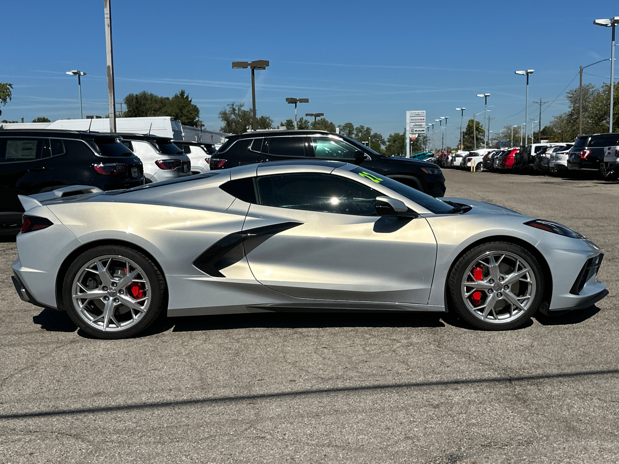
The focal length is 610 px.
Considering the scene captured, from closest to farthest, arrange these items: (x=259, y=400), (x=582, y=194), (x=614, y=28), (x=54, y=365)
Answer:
(x=259, y=400) → (x=54, y=365) → (x=582, y=194) → (x=614, y=28)

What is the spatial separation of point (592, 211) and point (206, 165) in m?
12.4

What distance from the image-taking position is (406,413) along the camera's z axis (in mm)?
3340

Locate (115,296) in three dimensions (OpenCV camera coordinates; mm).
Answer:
(-1511, 504, 4754)

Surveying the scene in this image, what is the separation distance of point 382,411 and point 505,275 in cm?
188

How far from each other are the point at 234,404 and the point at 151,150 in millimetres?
12040

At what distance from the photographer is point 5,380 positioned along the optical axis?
398cm

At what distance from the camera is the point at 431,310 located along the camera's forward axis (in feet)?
15.5

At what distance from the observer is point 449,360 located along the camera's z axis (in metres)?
4.14

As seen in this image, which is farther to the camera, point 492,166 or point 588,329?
point 492,166

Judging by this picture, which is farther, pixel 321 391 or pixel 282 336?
pixel 282 336

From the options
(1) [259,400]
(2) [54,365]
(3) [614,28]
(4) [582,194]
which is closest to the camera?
(1) [259,400]

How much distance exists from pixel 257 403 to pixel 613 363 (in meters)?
2.35

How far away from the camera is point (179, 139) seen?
29406 millimetres

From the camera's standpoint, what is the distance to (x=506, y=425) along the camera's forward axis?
3.18m

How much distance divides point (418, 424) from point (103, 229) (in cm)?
283

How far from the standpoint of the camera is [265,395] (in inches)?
143

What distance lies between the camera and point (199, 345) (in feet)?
15.2

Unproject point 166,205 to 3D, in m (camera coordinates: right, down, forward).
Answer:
(-1.13, -0.21, 4.83)

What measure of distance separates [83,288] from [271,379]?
1.82 metres

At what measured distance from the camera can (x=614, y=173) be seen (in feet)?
75.5

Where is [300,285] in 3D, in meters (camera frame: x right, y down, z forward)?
(-0.07, 0.41, 4.66)
